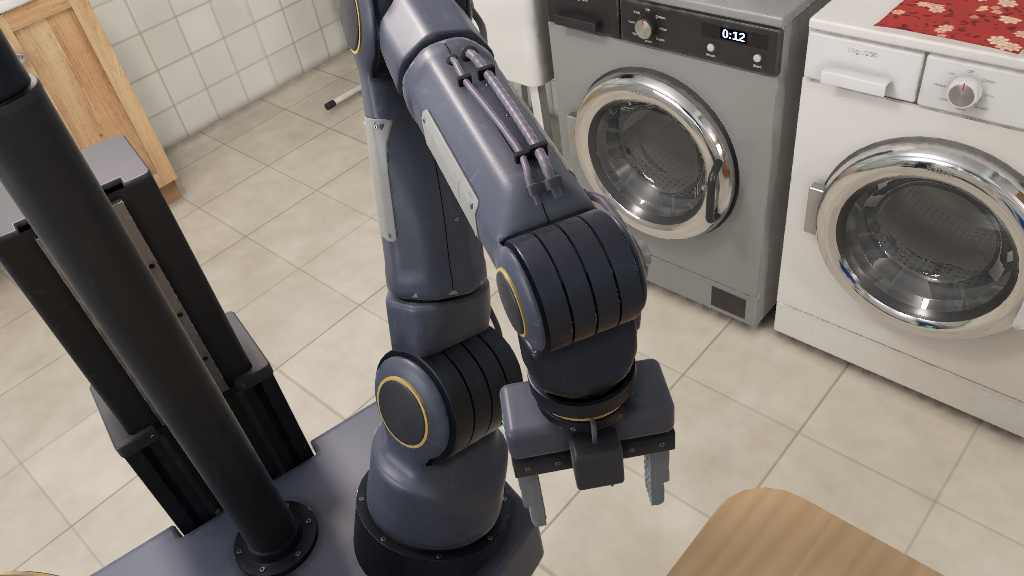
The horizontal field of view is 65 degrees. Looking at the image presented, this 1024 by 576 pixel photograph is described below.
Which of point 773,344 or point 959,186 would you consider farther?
point 773,344

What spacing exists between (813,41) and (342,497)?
120.6 cm

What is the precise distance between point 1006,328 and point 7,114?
1.661 m

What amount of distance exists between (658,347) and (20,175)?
1.730 m

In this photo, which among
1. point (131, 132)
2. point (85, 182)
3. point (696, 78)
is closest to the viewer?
point (85, 182)

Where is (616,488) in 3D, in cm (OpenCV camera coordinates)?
(23.3, 44.8, 178.3)

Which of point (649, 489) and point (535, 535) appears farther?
point (535, 535)

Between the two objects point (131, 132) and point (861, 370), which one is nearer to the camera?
point (861, 370)

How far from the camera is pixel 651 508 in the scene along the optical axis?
1.734m

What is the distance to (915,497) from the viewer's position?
1.669 meters

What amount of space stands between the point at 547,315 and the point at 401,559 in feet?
1.431

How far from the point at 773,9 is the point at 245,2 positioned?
2.414 metres

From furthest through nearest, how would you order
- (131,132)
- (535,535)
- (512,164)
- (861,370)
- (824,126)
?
(131,132)
(861,370)
(824,126)
(535,535)
(512,164)

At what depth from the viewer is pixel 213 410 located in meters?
0.690

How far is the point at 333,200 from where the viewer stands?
2792mm

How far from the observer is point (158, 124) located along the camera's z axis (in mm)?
3165

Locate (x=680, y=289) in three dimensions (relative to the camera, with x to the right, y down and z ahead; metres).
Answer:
(0.458, 0.004, 2.172)

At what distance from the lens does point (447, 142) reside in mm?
516

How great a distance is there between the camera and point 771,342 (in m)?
2.037

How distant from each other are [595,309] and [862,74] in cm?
126.8

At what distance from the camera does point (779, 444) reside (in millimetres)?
1810

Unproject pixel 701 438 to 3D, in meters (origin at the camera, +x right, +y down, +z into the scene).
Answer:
(0.439, 0.349, 1.851)

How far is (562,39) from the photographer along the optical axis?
1.924 metres
